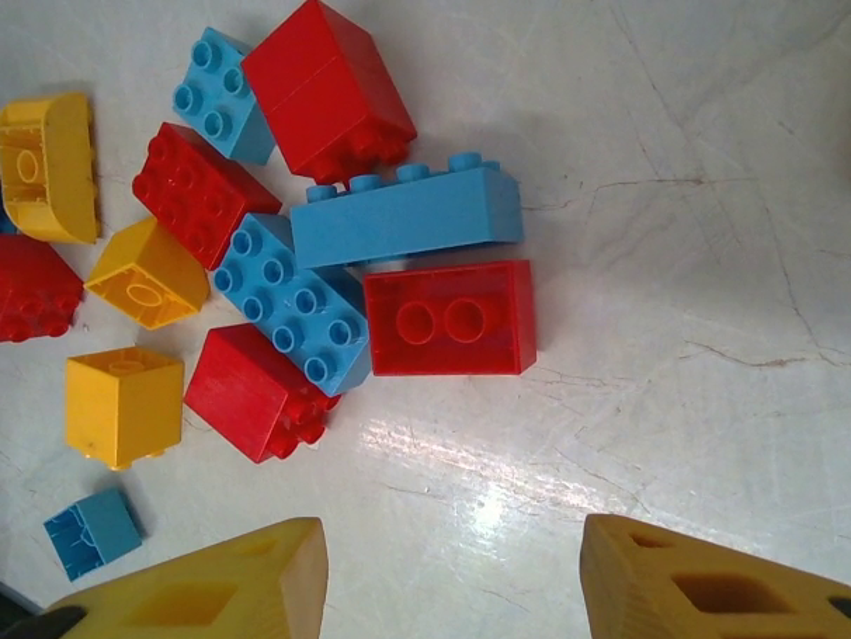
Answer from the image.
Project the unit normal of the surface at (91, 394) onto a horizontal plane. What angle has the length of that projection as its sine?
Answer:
1°.
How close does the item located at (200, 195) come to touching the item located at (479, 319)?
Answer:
2.1 inches.
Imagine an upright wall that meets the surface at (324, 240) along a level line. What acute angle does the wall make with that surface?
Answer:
90°.
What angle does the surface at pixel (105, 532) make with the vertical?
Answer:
0°.
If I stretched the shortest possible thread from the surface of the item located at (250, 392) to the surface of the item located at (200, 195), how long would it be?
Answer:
0.9 inches.
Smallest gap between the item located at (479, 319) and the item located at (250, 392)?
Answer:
1.0 inches.
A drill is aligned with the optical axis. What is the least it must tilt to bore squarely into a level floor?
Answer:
26°.
